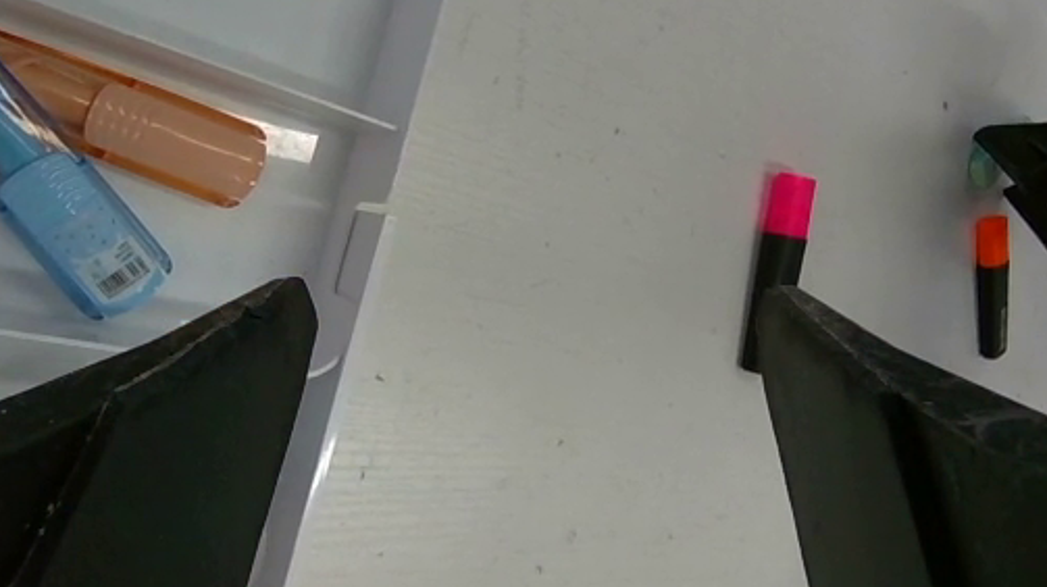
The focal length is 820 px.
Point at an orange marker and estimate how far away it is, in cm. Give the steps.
Location: (989, 232)
Endpoints: (991, 217), (991, 359)
Size in pixels = 359 - 217 = 142 px
Actual size ≈ 10.6 cm
Distance from the camera = focal length * actual size / size in pixels = 820 * 10.6 / 142 = 61.2 cm
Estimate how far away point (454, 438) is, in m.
0.32
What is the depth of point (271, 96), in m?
0.26
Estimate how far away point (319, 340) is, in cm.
26.0
